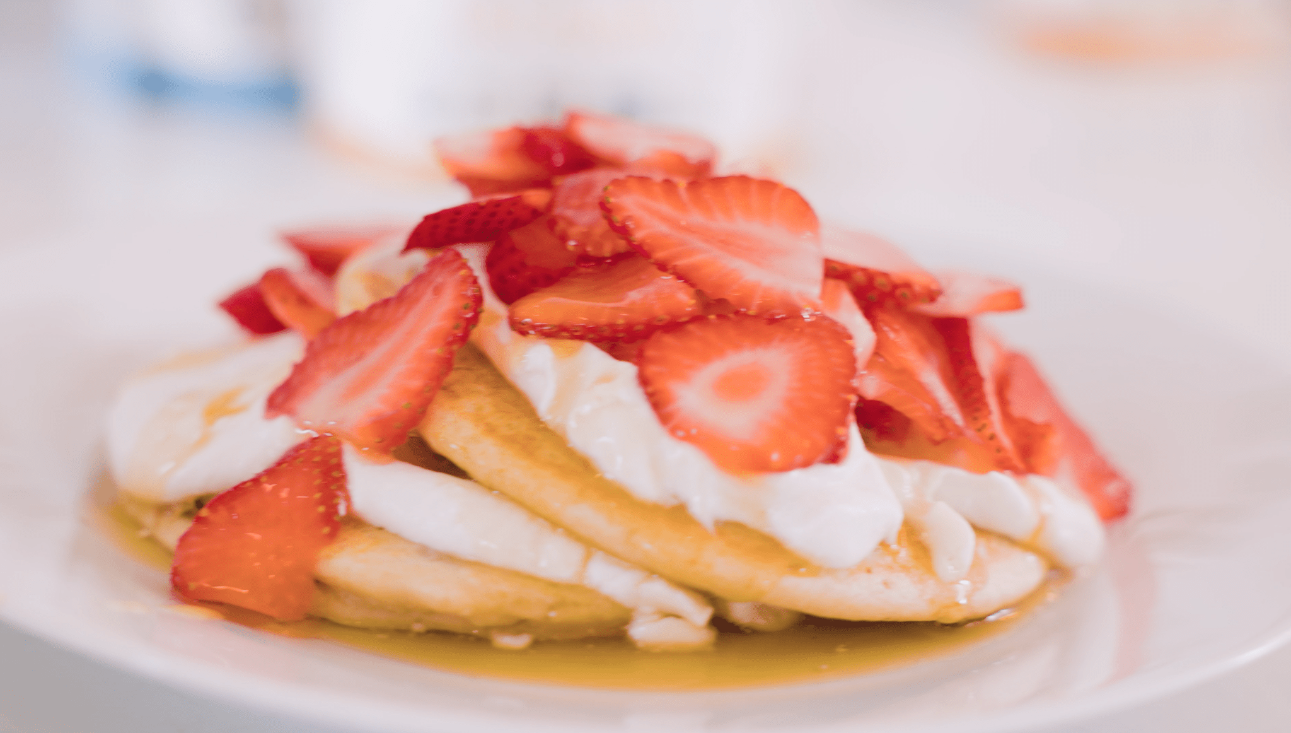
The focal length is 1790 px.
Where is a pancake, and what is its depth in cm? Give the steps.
Pixel: (683, 540)
Endpoints: (420, 427), (988, 613)
Size in the image = √((988 − 420)² + (613 − 427)²) = 598 px
Actual size ≈ 9.1 cm
Distance from the camera = focal length × actual size ÷ size in the image = 1790 × 9.1 ÷ 598 = 27.2 cm
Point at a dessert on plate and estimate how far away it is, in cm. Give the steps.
Pixel: (612, 415)
Endpoints: (116, 407), (1100, 454)
Size in the image = √((1100 − 116)² + (454 − 407)²) = 985 px
Actual size ≈ 15.4 cm
Distance from the camera = focal length × actual size ÷ size in the image = 1790 × 15.4 ÷ 985 = 28.0 cm
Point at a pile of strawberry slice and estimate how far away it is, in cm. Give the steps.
Pixel: (659, 306)
Endpoints: (252, 332), (1020, 306)
Size in the image = √((1020 − 252)² + (332 − 306)²) = 768 px
Actual size ≈ 12.2 cm
Distance from the camera = focal length × actual size ÷ size in the image = 1790 × 12.2 ÷ 768 = 28.4 cm
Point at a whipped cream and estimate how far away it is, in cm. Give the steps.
Pixel: (777, 498)
Endpoints: (473, 337), (1092, 560)
Size in the image = √((1092 − 473)² + (560 − 337)²) = 658 px
Actual size ≈ 10.1 cm
Distance from the camera = focal length × actual size ÷ size in the image = 1790 × 10.1 ÷ 658 = 27.5 cm
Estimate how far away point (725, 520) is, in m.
0.269
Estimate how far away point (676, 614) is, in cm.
27.5
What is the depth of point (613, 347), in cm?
28.2
